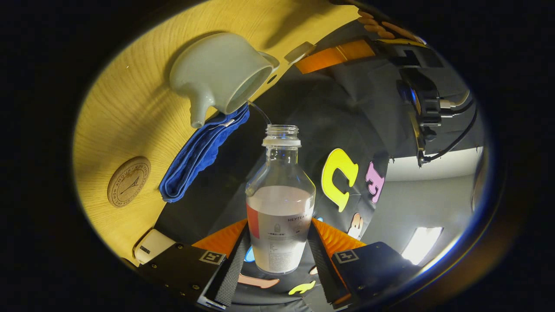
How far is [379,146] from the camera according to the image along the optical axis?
751mm

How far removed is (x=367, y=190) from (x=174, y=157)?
101.2 cm

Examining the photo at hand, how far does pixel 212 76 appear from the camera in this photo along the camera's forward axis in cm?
6.2

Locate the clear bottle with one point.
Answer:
(281, 208)

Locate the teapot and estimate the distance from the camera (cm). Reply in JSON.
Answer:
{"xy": [220, 71], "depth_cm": 6.2}

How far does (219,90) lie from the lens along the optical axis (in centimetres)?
6.6

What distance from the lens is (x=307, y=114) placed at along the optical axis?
58.1cm

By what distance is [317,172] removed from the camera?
2.173ft

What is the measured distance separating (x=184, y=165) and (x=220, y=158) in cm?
24.0

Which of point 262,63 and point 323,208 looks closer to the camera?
point 262,63

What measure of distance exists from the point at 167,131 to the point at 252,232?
16.8cm

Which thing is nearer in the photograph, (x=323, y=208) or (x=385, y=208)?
(x=323, y=208)

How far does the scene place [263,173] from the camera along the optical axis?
0.332 ft

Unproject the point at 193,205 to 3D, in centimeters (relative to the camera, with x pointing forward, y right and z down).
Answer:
(37.7, -28.6, 17.2)

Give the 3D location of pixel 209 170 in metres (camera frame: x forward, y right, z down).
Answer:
(0.428, -0.236, 0.040)

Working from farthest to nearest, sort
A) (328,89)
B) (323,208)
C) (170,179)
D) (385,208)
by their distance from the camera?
(385,208), (323,208), (328,89), (170,179)

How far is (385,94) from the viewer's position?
59.9 cm

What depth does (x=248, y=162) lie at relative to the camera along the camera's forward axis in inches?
19.59

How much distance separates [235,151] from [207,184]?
166mm
